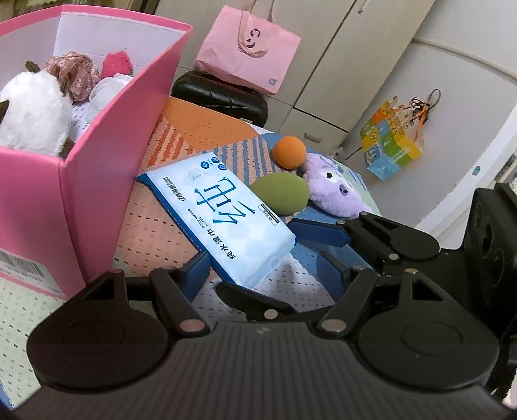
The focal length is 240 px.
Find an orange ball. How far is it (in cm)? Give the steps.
Pixel: (289, 152)
Edge pixels: (277, 141), (301, 165)
Span in the image = √((301 − 277)² + (165 − 141)²) = 34 px
Actual span ≈ 4.2 cm
Depth = focal length × actual span / span in the image = 240 × 4.2 / 34 = 29.6 cm
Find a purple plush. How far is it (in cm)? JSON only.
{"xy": [333, 191], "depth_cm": 25.1}
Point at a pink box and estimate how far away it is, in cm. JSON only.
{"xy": [106, 181], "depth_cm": 8.4}
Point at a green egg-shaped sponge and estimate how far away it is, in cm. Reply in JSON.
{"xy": [280, 195], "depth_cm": 21.2}
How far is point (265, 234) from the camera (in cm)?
18.6
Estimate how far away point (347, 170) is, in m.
0.41
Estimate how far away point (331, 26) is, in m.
0.76
